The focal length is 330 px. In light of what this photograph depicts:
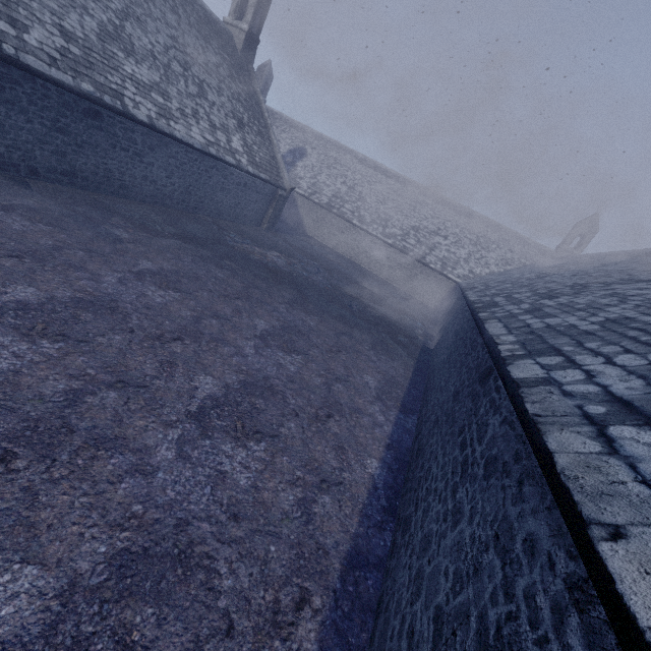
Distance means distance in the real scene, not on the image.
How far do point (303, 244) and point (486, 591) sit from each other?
23219 millimetres

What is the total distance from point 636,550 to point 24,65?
13469mm

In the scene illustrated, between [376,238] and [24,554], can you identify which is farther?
[376,238]

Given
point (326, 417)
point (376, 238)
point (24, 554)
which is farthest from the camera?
point (376, 238)

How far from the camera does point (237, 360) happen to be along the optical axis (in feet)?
21.9

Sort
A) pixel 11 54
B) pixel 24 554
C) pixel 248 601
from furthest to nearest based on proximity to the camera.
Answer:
pixel 11 54
pixel 248 601
pixel 24 554

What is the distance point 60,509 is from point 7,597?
2.33ft

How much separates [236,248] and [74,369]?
10321mm

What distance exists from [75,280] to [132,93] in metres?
8.80

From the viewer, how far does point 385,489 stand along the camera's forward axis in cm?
545

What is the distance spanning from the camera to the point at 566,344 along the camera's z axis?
4355mm

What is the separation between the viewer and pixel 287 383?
6797mm

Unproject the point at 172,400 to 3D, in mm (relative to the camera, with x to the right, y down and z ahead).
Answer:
(-2306, 1126, 4902)

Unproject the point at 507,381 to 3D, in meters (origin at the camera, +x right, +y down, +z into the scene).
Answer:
(2.05, 0.64, 3.67)

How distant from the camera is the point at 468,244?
28844 mm

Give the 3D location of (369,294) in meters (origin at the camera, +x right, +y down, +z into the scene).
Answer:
(2.66, -1.87, 19.58)

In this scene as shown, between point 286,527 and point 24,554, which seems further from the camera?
point 286,527

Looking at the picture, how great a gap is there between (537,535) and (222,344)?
6.06 meters

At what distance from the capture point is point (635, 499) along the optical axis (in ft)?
5.33

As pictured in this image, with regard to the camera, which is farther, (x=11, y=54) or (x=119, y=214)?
(x=119, y=214)

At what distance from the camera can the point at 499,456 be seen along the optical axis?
126 inches

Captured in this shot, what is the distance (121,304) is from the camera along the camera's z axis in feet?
21.0

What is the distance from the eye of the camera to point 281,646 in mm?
2979
